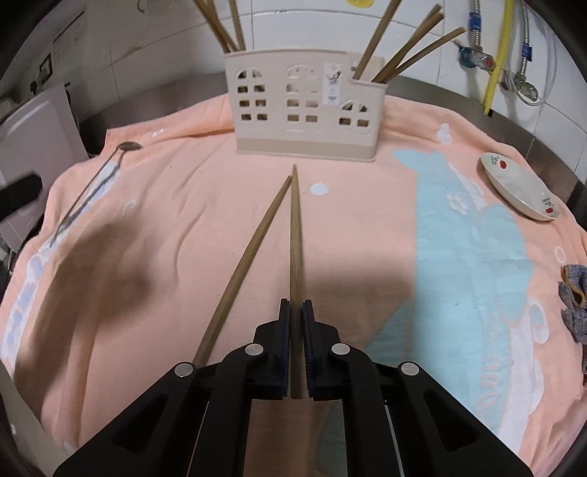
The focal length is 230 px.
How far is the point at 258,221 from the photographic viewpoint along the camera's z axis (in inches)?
7.74

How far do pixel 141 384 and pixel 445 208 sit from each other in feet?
1.05

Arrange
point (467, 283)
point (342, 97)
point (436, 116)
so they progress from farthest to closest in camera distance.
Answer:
point (436, 116), point (342, 97), point (467, 283)

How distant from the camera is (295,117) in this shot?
0.24 meters

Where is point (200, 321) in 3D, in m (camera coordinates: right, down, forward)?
(-0.062, 0.048, 0.136)

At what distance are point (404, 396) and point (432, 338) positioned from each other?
9.5cm

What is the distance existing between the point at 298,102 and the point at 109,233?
10.28 inches

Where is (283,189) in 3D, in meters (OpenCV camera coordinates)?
(-0.010, -0.061, 0.223)

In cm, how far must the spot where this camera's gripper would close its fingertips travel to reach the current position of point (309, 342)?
4.7

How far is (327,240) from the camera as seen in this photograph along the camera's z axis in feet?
0.59

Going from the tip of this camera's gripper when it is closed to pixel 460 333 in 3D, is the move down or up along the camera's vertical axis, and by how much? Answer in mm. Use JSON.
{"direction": "down", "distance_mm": 24}

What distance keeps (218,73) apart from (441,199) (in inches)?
15.28

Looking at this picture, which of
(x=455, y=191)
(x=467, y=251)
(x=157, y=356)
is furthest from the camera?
(x=455, y=191)

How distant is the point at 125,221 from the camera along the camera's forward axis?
0.20 metres

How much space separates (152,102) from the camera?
0.31 metres

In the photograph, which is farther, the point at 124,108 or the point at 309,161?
the point at 124,108

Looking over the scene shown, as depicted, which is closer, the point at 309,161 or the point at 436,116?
the point at 309,161

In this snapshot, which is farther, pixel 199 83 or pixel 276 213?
pixel 199 83

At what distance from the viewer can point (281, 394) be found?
62mm

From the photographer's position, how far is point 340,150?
0.26 metres

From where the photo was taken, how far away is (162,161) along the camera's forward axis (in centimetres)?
28.6

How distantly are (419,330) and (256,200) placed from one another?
18.0cm

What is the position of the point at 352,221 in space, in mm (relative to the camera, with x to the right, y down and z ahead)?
(53, -25, 195)

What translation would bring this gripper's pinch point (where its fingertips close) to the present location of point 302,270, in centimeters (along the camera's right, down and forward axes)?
(0.6, -2.2, 3.3)

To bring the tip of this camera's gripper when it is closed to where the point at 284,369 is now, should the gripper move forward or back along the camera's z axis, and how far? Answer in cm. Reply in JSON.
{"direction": "back", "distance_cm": 6.1}

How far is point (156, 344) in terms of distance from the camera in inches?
4.84

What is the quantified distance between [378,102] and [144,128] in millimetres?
440
